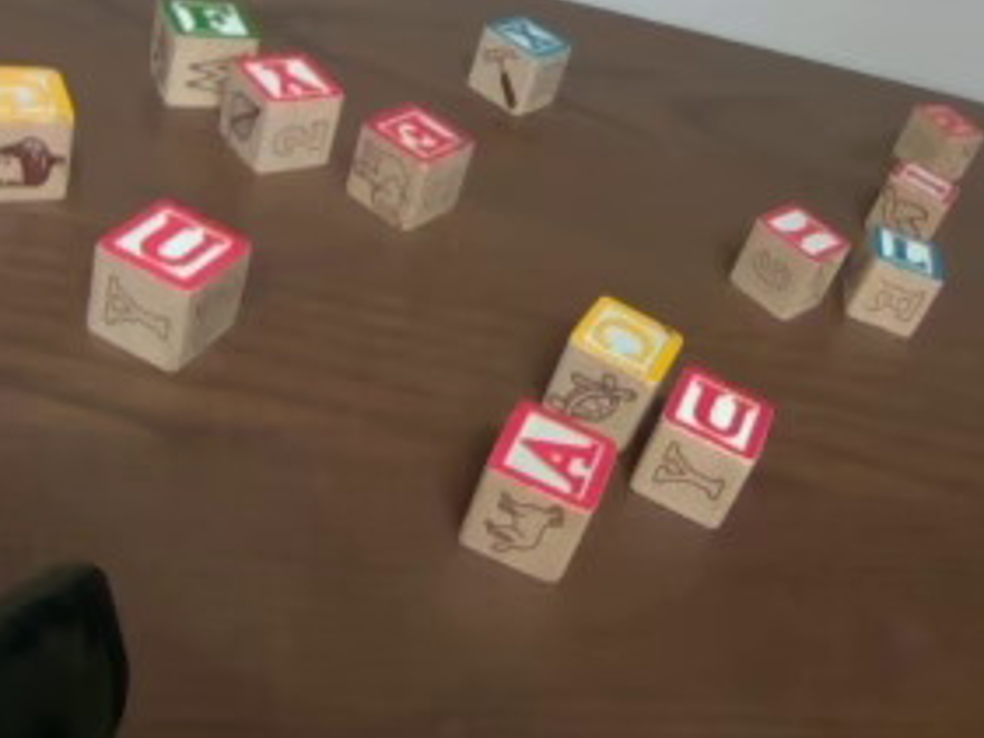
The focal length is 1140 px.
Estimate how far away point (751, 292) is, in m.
0.453
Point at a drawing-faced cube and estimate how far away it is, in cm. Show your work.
Location: (789, 257)
Edges: (764, 304), (813, 219)
Size in the image = √((813 - 764)² + (304 - 219)²) = 98 px
True size ≈ 3.8 cm
Depth = focal length · true size / size in the image = 1140 · 3.8 / 98 = 44.2 cm
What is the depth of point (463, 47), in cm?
54.1
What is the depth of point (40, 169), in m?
0.346
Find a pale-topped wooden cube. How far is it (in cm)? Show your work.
Location: (12, 120)
Edges: (10, 68), (10, 201)
Size in the image = 201 - 68 = 133 px
True size ≈ 4.1 cm
Depth = focal length · true size / size in the image = 1140 · 4.1 / 133 = 35.1 cm
